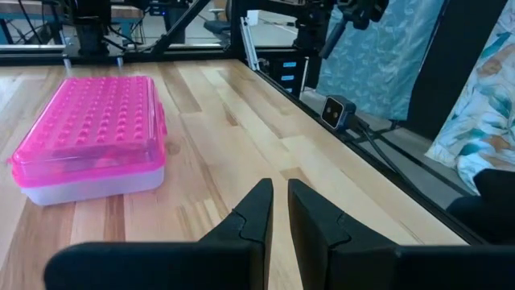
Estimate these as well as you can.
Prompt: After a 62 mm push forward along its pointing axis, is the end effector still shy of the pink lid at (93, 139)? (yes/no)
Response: Yes

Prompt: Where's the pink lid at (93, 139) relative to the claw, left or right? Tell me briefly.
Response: Hmm, left.

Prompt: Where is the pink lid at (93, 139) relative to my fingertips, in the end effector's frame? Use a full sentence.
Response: The gripper should go 170 mm left, 23 mm down and 140 mm forward.

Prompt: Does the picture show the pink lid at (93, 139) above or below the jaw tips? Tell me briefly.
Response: The pink lid at (93, 139) appears above the jaw tips in the picture.

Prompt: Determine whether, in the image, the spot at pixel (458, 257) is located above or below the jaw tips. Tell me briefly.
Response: In the image, the spot at pixel (458, 257) is below the jaw tips.

